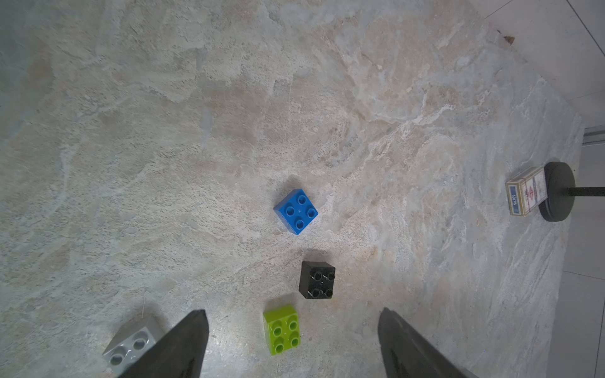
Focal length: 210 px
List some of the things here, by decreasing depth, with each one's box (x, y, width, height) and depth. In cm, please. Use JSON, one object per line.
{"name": "playing card box", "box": [506, 166, 41, 50], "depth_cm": 36.2}
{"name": "black toy brick", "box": [299, 261, 36, 38], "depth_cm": 21.3}
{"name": "blue toy brick", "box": [274, 189, 44, 46], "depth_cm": 20.4}
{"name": "green toy brick", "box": [263, 305, 37, 50], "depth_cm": 20.2}

